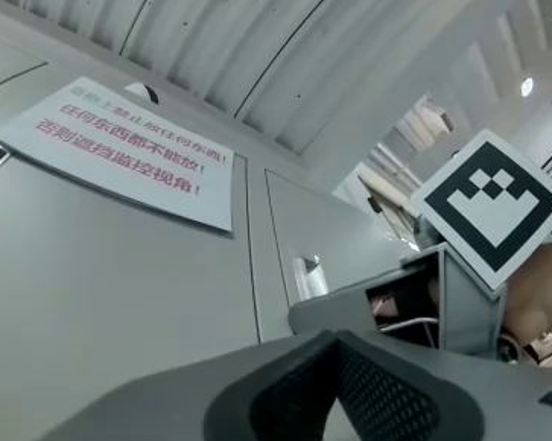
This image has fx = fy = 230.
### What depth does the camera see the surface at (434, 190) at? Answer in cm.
9.9

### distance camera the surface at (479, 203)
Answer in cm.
8.2

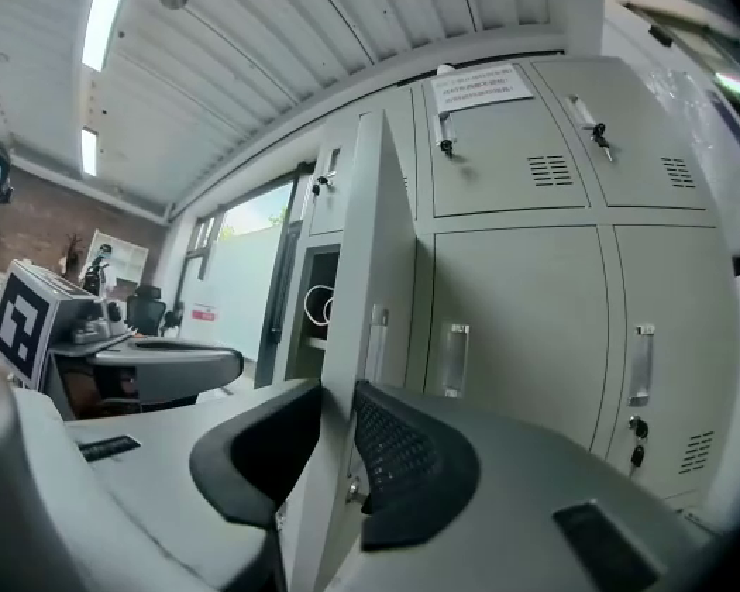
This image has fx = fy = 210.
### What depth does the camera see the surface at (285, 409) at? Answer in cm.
7.8

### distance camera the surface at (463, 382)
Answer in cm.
29.0

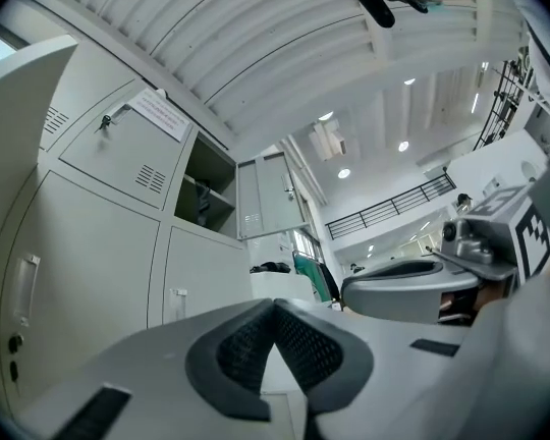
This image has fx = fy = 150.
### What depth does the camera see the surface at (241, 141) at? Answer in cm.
150.1

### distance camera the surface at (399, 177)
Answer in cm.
508.0

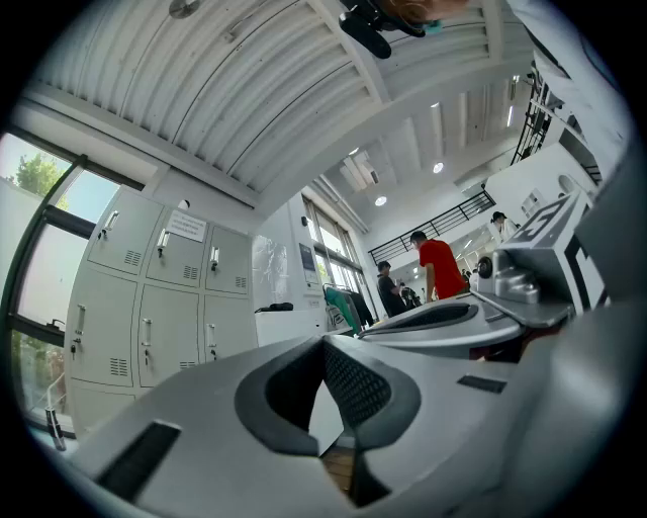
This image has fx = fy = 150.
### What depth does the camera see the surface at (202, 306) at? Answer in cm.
60.2

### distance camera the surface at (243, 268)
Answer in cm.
89.6

